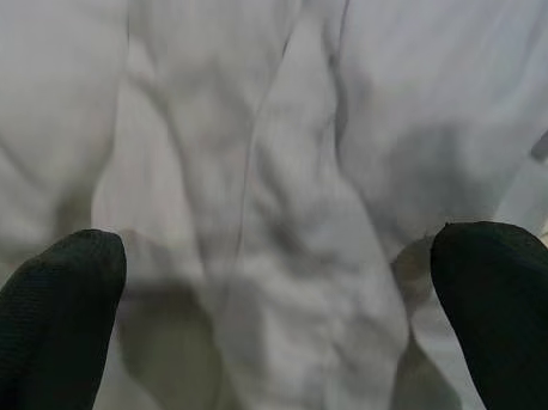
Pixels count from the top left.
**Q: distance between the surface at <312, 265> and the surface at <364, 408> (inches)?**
1.3

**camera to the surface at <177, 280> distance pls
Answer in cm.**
10.6

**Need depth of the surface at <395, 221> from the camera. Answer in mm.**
100

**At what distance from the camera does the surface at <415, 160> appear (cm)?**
10.7

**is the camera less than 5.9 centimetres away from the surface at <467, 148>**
No

